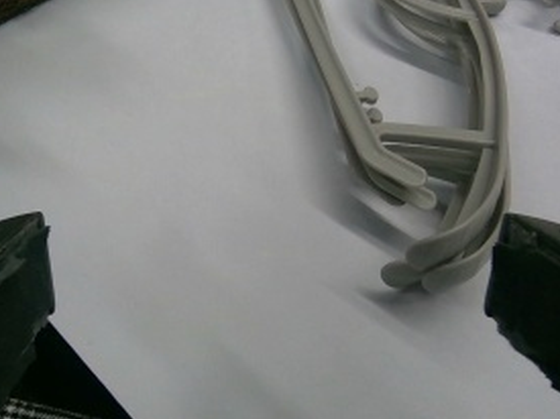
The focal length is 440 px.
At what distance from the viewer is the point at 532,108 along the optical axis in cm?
26.7

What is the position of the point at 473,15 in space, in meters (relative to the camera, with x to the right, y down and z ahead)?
(0.108, -0.110, 0.265)

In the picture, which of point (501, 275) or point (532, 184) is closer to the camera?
point (501, 275)

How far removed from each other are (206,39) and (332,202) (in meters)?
0.160

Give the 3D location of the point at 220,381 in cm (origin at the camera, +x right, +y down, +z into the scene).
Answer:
(-2.3, 6.7, 17.0)

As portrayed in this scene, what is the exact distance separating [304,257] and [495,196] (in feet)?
0.269

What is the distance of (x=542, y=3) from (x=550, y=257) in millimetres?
325

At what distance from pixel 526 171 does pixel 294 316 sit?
144mm

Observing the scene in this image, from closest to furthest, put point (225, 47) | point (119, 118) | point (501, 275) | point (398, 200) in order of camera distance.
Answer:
point (501, 275), point (398, 200), point (119, 118), point (225, 47)

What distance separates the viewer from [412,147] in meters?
0.206

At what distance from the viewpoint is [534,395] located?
6.85 inches

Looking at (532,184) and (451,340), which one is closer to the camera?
(451,340)

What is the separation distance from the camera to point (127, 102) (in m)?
0.264

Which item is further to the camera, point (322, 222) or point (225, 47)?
point (225, 47)

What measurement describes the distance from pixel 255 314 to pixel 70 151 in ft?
0.468

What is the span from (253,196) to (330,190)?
3.9 centimetres

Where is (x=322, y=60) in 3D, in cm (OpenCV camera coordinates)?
(2.5, -8.9, 26.7)

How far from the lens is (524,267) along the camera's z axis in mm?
84

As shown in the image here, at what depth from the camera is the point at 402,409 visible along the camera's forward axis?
168 mm

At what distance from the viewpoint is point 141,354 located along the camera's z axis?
174mm

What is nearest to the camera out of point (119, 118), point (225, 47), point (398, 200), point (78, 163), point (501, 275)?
point (501, 275)

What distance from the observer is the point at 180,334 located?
18.0cm

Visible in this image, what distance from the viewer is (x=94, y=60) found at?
0.945ft
